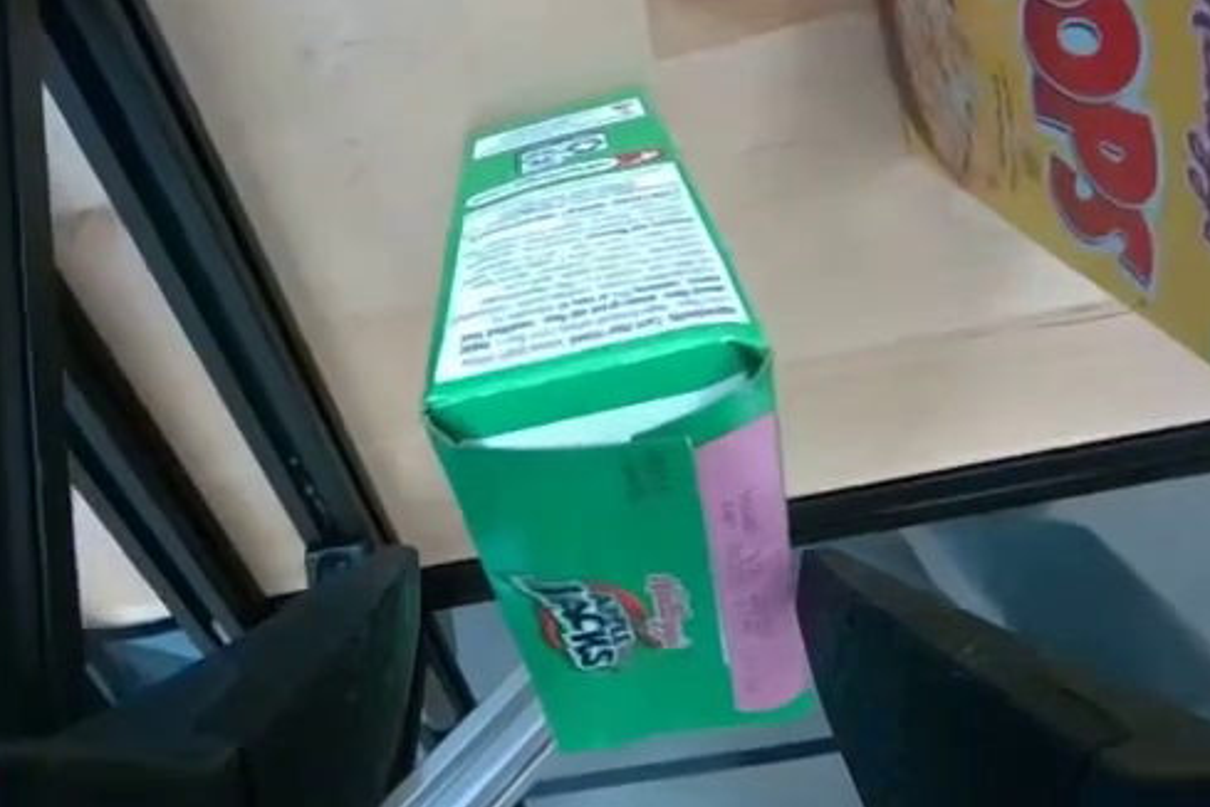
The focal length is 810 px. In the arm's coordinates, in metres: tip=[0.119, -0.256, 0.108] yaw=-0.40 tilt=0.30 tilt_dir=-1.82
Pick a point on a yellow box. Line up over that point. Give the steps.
Yellow box: at (1087, 144)
Spot straight below the gripper: (621, 587)
Offset right in the image ≈ 0.076 m
Offset up in the image ≈ 0.044 m
Image right, in the arm's axes = (cos(yaw), sin(yaw)) = (cos(-0.40), sin(-0.40)) = (0.921, -0.389)
Image up, in the arm's axes = (-sin(yaw), cos(yaw)) = (0.389, 0.921)
Move = offset right × image right + offset up × image up = 0.076 × (0.921, -0.389) + 0.044 × (0.389, 0.921) = (0.087, 0.011) m
Target = tip + move = (0.119, -0.256) + (0.087, 0.011) = (0.206, -0.245) m
Length of the move = √(0.087² + 0.011²) = 0.088 m
Lined up before the move (within 0.02 m)? 0.088 ≥ 0.02, so no
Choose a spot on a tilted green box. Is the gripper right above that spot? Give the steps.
Tilted green box: at (605, 441)
Spot straight below the gripper: (621, 587)
Offset right in the image ≈ -0.004 m
Offset up in the image ≈ 0.024 m
Image right, in the arm's axes = (cos(yaw), sin(yaw)) = (cos(-0.40), sin(-0.40)) = (0.921, -0.389)
Image up, in the arm's axes = (-sin(yaw), cos(yaw)) = (0.389, 0.921)
Move = offset right × image right + offset up × image up = -0.004 × (0.921, -0.389) + 0.024 × (0.389, 0.921) = (0.006, 0.024) m
Target = tip + move = (0.119, -0.256) + (0.006, 0.024) = (0.125, -0.232) m
Length of the move = √(0.006² + 0.024²) = 0.025 m
Lined up (within 0.02 m)? 0.025 ≥ 0.02, so no
